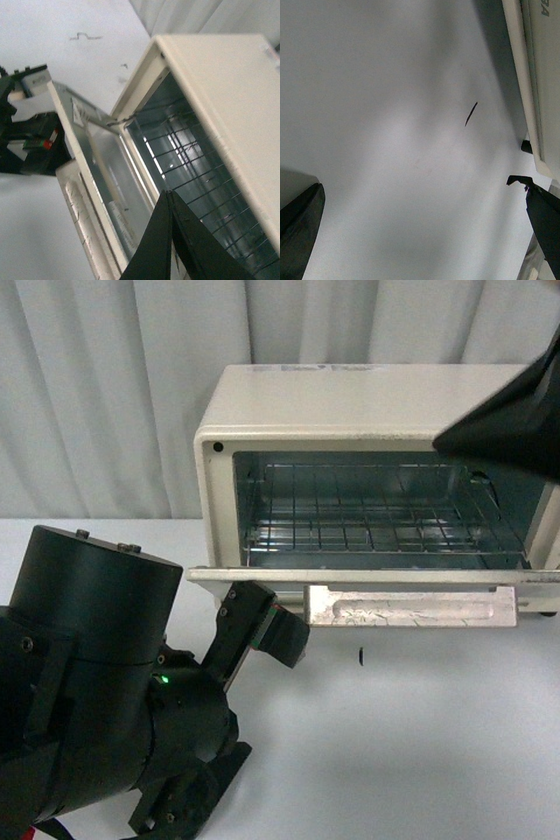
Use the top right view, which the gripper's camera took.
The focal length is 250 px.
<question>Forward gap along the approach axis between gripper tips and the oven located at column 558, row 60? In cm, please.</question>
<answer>roughly 7.3 cm</answer>
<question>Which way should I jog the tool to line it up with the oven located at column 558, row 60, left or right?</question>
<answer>right</answer>
